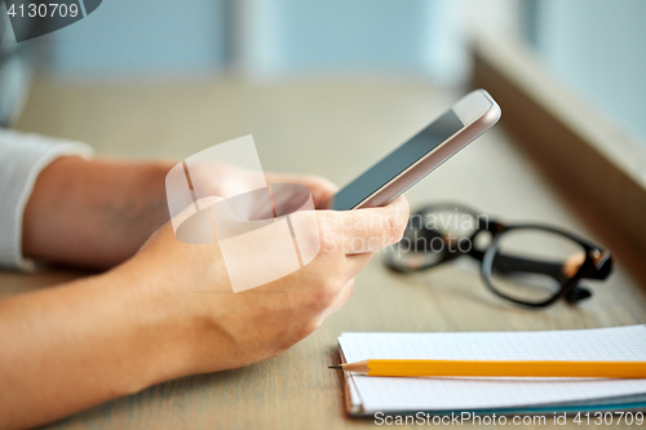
gripper opening for the eyeglass lens at x=531, y=264: 5.8 cm
the black eyeglass frame camera range: 49.0 cm
nearest pick (the smartphone, the eyeglass lens at x=531, y=264): The smartphone
